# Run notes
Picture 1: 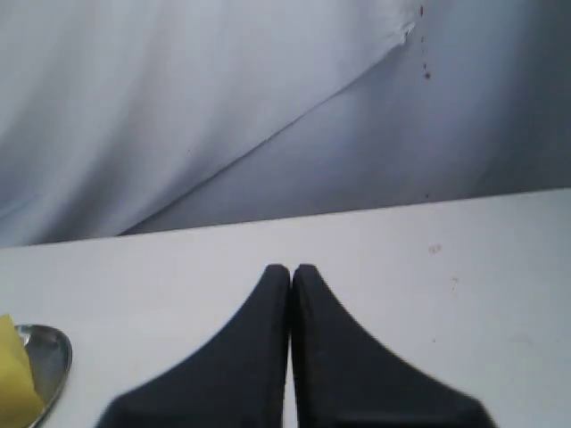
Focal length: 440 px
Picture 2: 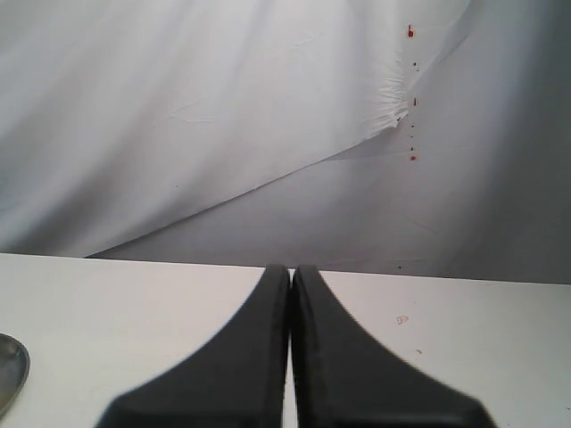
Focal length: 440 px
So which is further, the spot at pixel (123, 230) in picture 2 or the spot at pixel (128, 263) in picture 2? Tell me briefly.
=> That would be the spot at pixel (123, 230) in picture 2.
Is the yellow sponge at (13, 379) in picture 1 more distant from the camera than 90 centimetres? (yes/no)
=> No
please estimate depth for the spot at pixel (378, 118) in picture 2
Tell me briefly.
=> Estimated at 74.3 centimetres.
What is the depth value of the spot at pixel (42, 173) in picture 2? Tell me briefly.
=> The spot at pixel (42, 173) in picture 2 sits about 80.7 centimetres away.
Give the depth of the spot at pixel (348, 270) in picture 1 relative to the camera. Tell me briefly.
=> Roughly 54.1 centimetres from the viewpoint.
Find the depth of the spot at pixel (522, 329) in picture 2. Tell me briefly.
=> Close to 55.2 centimetres.
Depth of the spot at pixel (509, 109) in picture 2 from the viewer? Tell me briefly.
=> 72.8 centimetres.
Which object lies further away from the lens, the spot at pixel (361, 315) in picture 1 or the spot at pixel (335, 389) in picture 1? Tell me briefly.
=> The spot at pixel (361, 315) in picture 1 is further away.
